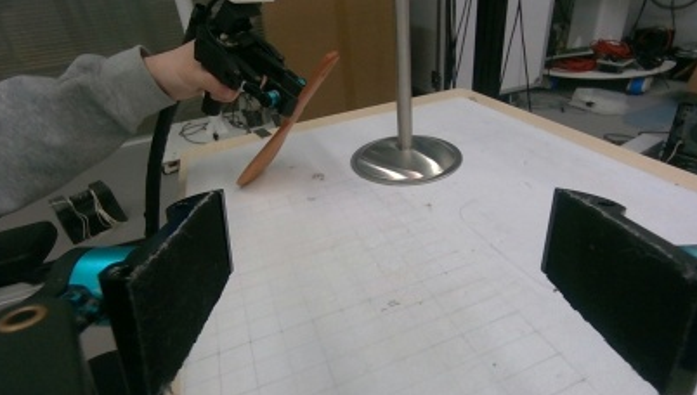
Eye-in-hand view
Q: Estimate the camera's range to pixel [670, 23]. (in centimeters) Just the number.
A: 284.1
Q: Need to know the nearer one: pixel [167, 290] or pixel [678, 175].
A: pixel [167, 290]
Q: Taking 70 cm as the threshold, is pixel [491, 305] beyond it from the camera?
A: nope
